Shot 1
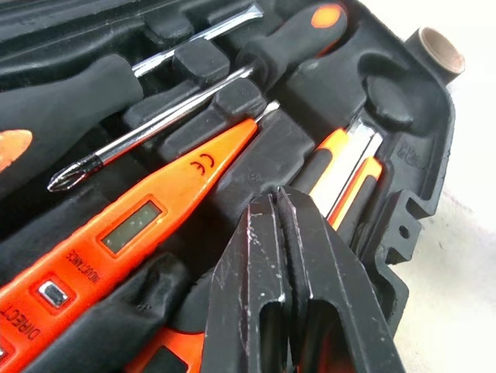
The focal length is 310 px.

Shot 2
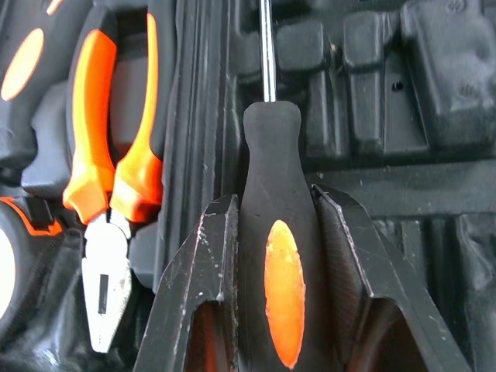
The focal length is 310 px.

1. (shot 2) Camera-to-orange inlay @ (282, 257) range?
7.5cm.
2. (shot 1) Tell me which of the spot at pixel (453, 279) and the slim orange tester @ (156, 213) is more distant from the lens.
The spot at pixel (453, 279).
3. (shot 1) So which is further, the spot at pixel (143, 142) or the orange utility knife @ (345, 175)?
The orange utility knife @ (345, 175).
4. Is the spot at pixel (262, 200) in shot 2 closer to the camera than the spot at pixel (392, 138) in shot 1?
Yes.
